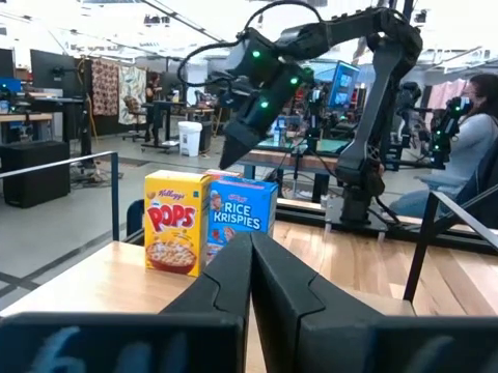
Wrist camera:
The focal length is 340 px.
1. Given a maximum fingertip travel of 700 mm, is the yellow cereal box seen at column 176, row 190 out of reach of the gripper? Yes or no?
No
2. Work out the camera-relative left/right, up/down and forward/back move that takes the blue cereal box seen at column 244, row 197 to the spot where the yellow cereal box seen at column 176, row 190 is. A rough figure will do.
Left: 77 mm, up: 8 mm, forward: 14 mm
